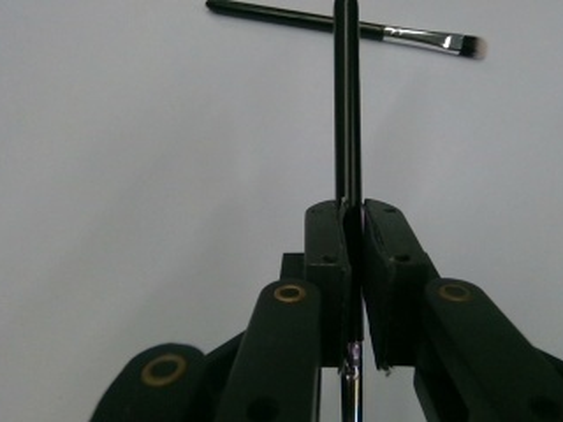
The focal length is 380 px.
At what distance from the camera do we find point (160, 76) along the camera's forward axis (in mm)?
208

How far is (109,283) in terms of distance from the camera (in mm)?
173

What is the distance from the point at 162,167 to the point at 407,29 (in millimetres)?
146

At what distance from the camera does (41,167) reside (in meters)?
0.197

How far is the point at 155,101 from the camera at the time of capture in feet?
0.667

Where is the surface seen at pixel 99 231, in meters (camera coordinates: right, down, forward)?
(-0.084, 0.009, 0.182)

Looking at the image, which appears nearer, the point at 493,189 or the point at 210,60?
the point at 493,189

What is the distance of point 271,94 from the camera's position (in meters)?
0.197

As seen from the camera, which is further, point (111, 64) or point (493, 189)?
point (111, 64)

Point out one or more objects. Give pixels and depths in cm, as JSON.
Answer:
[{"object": "brush", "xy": [414, 34], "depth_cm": 19.6}]

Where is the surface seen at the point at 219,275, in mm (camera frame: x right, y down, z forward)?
(-27, 28, 169)

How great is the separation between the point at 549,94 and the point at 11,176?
0.271m

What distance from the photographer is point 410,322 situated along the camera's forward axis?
0.072 m

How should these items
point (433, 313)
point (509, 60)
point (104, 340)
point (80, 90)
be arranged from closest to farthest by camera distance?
point (433, 313), point (104, 340), point (509, 60), point (80, 90)

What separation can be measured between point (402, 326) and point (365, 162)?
117 mm

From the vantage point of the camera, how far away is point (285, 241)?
0.559ft

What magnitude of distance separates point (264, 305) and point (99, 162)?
16.0 centimetres

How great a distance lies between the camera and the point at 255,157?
0.186 meters
